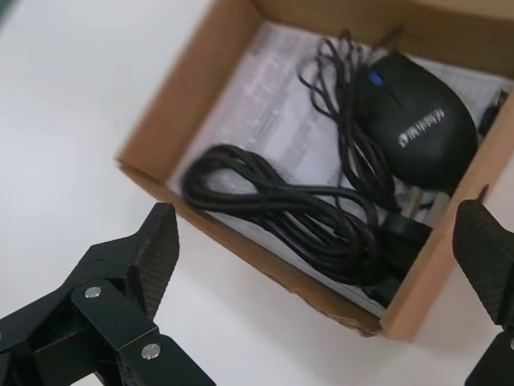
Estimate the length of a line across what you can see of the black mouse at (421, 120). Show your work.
True size ≈ 5.0 cm
Edge pixels: (380, 147), (459, 97)
Size in the image = sqrt((459 - 380)^2 + (147 - 97)^2) = 93 px
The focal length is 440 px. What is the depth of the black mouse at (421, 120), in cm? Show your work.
Depth = focal length * true size / size in the image = 440 * 5.0 / 93 = 23.7 cm
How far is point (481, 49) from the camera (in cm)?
24.6
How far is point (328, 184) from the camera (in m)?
0.293
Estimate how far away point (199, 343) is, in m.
0.309
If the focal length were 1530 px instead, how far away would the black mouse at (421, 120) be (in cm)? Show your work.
Depth = focal length * true size / size in the image = 1530 * 5.0 / 93 = 82.3 cm
